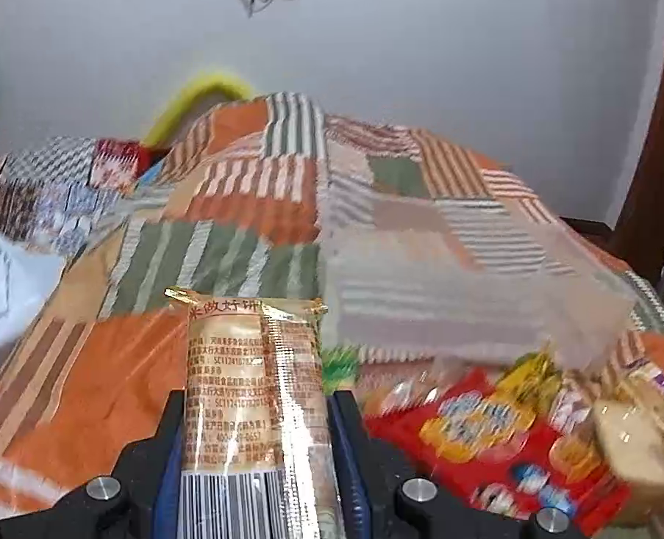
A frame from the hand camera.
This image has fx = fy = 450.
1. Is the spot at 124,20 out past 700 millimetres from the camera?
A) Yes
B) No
A)
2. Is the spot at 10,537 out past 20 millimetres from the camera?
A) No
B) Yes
B)
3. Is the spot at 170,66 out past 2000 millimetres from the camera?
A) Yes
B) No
B)
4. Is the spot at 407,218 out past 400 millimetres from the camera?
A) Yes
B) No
A)
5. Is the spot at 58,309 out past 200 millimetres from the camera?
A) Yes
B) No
A)
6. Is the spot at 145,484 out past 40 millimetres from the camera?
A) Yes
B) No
A)
